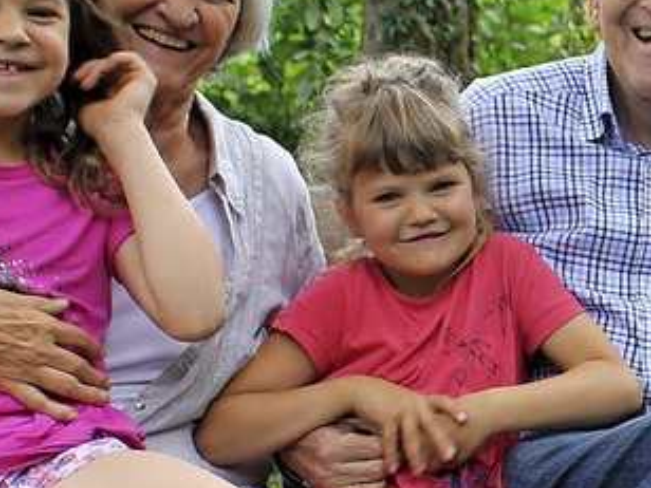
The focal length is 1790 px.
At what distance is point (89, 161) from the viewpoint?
257cm

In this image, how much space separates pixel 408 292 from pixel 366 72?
37 centimetres

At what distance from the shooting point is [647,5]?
3041mm

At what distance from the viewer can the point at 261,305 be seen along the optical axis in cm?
290

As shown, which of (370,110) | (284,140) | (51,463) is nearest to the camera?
(51,463)

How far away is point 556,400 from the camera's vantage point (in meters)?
2.69

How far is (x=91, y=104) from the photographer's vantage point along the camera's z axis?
2.61 metres

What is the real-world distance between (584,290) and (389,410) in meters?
0.54

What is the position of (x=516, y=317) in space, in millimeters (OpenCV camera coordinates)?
(302, 117, 2816)

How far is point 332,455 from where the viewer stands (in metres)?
2.69

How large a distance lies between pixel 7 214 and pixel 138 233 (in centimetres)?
18

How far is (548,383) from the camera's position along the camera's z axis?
106 inches

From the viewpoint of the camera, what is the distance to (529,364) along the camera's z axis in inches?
115

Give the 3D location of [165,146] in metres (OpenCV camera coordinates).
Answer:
(-0.26, -0.16, 2.91)

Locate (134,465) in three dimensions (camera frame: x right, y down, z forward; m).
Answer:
(-0.25, 0.28, 2.29)

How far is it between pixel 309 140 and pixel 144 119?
299 millimetres

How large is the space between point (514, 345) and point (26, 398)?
81cm

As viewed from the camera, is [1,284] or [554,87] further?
[554,87]

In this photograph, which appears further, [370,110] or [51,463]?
[370,110]

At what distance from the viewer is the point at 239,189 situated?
291 centimetres

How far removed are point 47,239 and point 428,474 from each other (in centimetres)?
67

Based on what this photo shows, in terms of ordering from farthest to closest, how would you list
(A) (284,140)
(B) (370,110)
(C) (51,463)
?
(A) (284,140) → (B) (370,110) → (C) (51,463)
